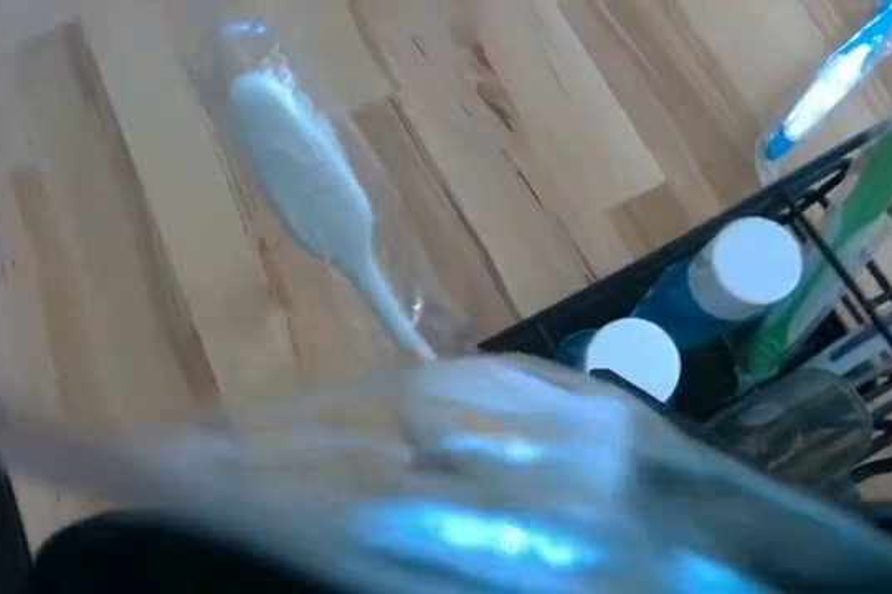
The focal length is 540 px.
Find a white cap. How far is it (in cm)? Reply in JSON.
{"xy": [744, 274], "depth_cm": 12.8}
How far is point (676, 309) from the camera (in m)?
0.147
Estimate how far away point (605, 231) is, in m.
0.238
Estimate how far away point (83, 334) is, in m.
0.237
